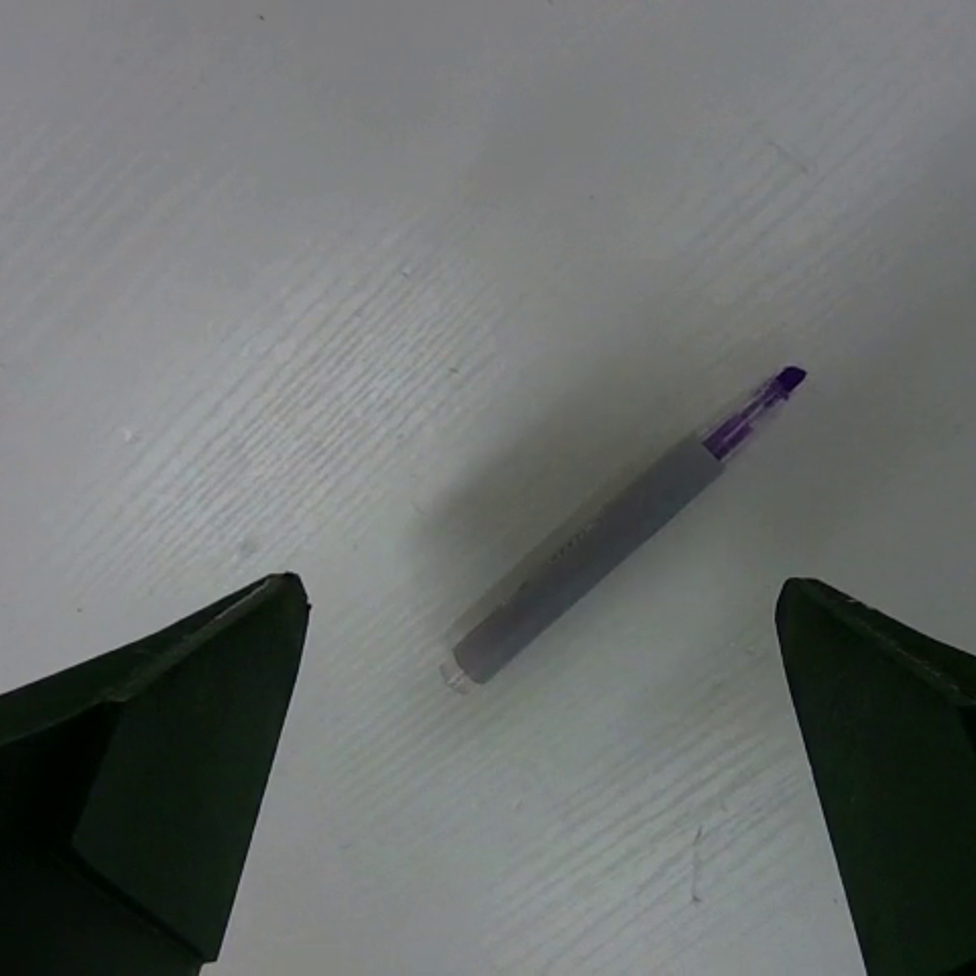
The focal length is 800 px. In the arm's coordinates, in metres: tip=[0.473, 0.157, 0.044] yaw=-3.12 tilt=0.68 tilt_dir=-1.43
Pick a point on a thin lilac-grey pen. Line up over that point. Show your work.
Thin lilac-grey pen: at (629, 519)
Where the gripper would land: (557, 543)
Error right in the picture ≈ 0.016 m
Error up in the picture ≈ 0.006 m
Picture right, in the arm's axes = (cos(yaw), sin(yaw)) = (cos(-3.12), sin(-3.12)) = (-1.000, -0.022)
Picture up, in the arm's axes = (-sin(yaw), cos(yaw)) = (0.022, -1.000)
Move = error right × picture right + error up × picture up = 0.016 × (-1.000, -0.022) + 0.006 × (0.022, -1.000) = (-0.016, -0.006) m
Goal = tip + move = (0.473, 0.157) + (-0.016, -0.006) = (0.457, 0.151) m
Distance to move = √((-0.016)² + (-0.006)²) = 0.017 m
Already lined up (within 0.02 m)? 0.017 < 0.02, so yes
